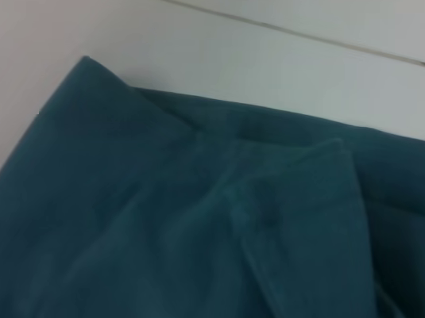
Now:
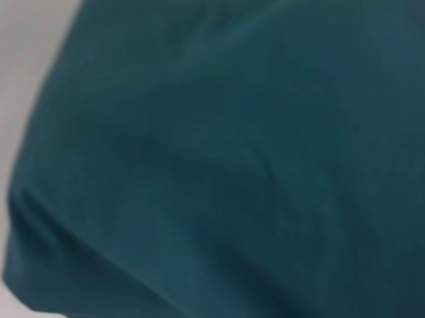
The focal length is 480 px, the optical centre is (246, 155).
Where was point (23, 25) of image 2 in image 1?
[2, 151]
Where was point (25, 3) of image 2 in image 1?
[10, 126]
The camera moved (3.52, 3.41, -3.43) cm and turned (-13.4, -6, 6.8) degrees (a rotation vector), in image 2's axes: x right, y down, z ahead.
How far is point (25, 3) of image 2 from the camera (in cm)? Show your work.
In image 1: (10, 126)
Lens distortion: small
Without the rotation = (10, 126) rotated by (13.4, 6, -6.8) degrees = (54, 39)
Disparity in y = 39 - 3 = 36 px
Pixels from centre = 39 - 155 = -116 px
Depth = (focal length * move down - pixels from centre * move ahead) / disparity = (480 * 3.41 - (-116) * (-3.43)) / 36 = (1636.8 - 397.88) / 36 = 1238.92 / 36 = 34.4 cm
